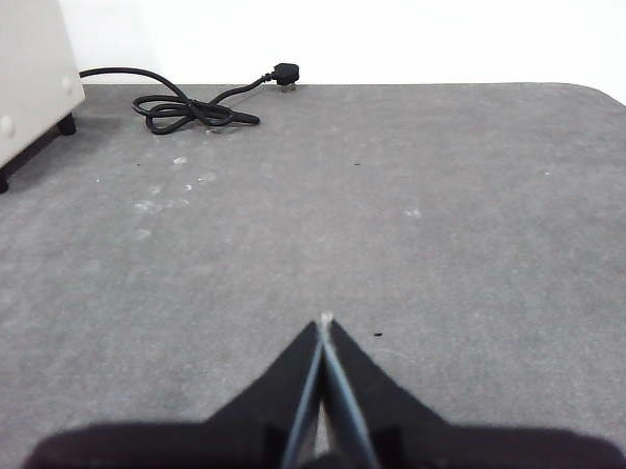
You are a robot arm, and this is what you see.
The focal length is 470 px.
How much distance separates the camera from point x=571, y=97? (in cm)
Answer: 66.7
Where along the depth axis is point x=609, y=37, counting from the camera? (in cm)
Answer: 67.2
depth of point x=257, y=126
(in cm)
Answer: 57.7
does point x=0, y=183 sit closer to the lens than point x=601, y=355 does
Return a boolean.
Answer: False
